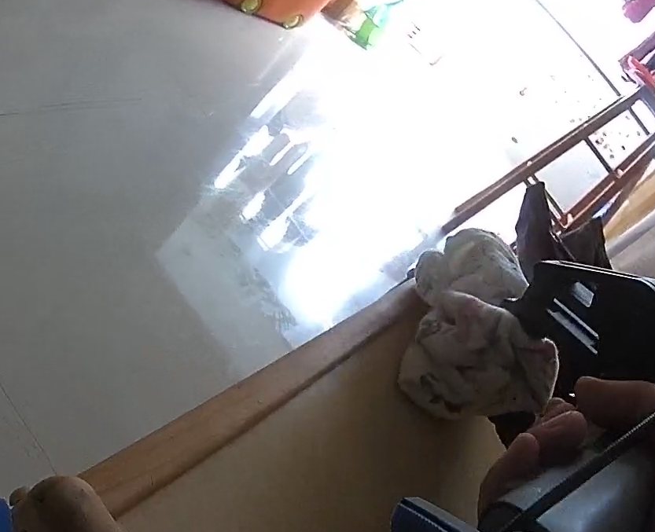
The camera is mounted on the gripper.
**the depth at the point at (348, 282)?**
128.9 centimetres

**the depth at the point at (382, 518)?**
24.0 centimetres

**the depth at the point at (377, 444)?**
26.9 centimetres

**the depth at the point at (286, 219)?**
127.7 centimetres

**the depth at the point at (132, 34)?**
137.5 centimetres

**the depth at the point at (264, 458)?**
21.2 centimetres

